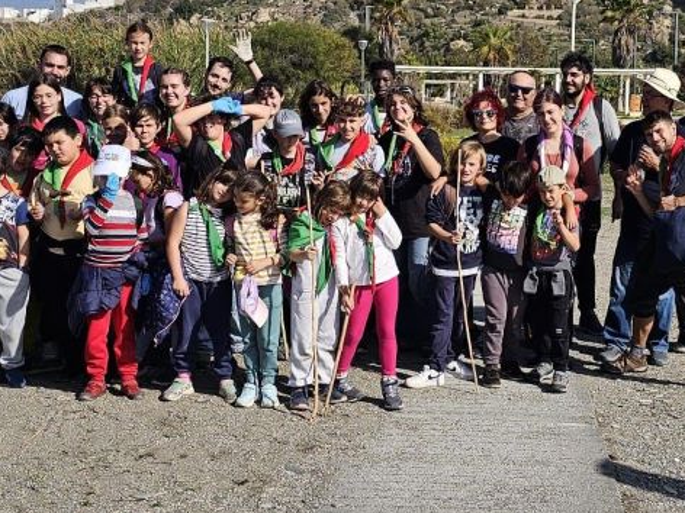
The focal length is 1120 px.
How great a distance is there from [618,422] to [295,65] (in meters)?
56.3

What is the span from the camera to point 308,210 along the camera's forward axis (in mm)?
5806

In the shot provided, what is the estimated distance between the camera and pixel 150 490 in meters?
4.84

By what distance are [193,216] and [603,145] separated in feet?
8.23

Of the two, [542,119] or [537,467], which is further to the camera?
[542,119]

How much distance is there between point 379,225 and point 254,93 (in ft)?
4.17

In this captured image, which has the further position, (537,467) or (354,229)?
(354,229)

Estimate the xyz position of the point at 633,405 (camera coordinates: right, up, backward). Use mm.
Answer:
(1519, -786, -5783)

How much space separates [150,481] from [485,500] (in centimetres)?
141

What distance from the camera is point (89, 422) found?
227 inches

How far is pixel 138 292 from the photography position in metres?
6.10

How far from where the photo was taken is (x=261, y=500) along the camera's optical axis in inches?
183

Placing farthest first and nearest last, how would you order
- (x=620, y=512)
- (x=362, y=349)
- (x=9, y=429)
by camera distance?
(x=362, y=349) → (x=9, y=429) → (x=620, y=512)

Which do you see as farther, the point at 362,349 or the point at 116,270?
the point at 362,349

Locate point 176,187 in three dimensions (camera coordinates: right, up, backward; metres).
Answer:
(-0.86, 0.37, -6.16)

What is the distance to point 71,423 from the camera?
18.8 ft

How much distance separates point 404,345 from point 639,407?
166 centimetres

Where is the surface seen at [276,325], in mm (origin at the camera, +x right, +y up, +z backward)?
(-319, -345, -5866)

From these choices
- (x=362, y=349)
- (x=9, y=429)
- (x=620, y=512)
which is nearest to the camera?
(x=620, y=512)

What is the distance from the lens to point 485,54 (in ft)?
215

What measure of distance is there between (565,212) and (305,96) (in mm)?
1651

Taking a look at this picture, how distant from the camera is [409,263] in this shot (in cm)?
645

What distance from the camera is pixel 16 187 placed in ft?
20.6
